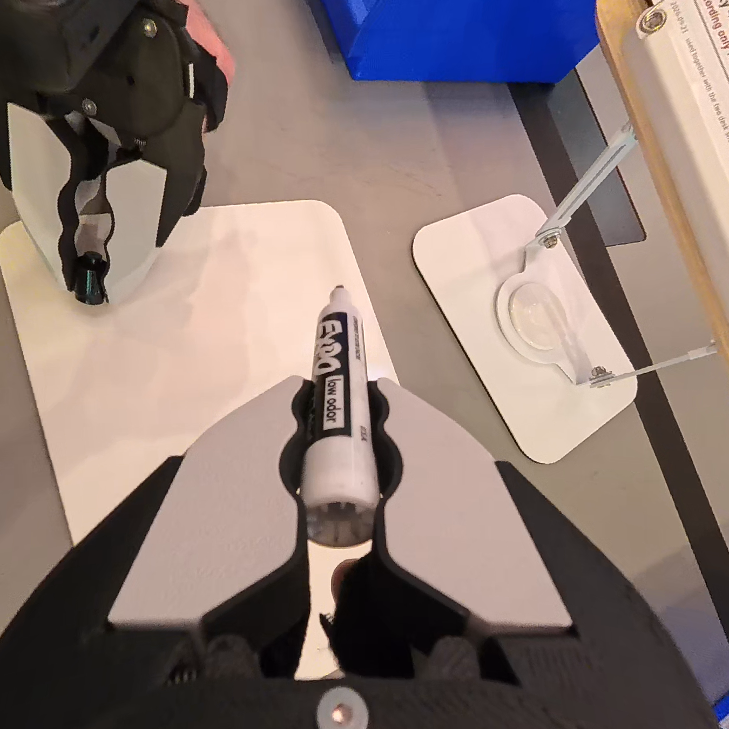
<question>Give me the depth of the small white whiteboard seen at (x=173, y=343).</question>
<answer>278 mm.</answer>
<question>Looking at this photo, what's the depth of the uncapped black marker seen at (x=338, y=399)?</question>
<answer>112 mm.</answer>
<question>Let me know whether point (x=396, y=640) is farther from the camera than 130 mm. Reply YES or NO.</question>
<answer>YES.</answer>
